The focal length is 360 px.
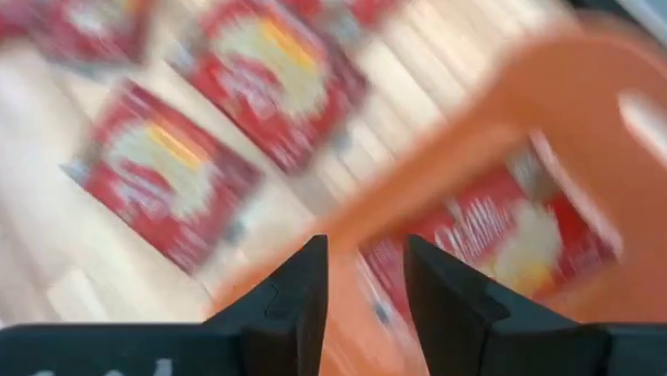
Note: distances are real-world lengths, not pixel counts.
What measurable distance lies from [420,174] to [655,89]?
14.0cm

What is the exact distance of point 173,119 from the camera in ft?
1.123

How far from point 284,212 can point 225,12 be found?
0.203m

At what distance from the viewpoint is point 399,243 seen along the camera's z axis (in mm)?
292

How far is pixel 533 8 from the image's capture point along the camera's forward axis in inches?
12.07

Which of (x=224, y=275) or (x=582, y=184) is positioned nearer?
(x=582, y=184)

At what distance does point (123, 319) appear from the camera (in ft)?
1.081

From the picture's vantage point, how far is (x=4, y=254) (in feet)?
1.162

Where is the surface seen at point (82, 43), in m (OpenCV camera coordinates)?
(-0.260, -0.150, 0.367)

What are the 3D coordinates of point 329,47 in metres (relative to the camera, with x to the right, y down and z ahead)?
(-0.004, -0.125, 0.317)

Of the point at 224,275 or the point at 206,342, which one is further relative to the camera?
the point at 224,275

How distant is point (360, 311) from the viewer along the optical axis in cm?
29.6

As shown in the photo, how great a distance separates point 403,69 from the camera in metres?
0.317

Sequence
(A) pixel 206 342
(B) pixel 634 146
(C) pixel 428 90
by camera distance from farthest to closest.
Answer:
(C) pixel 428 90, (B) pixel 634 146, (A) pixel 206 342

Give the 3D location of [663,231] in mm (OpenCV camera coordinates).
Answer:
(214, 28, 228)

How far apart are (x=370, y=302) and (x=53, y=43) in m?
0.416

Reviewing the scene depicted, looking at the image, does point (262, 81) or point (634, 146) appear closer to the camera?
point (634, 146)

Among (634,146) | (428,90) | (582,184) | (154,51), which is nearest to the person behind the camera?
(634,146)

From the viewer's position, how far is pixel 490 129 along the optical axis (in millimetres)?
252

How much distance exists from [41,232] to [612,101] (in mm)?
483

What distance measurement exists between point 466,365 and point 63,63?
1.509 ft

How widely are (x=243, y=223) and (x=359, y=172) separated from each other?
0.114 metres

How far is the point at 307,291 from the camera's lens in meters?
0.069
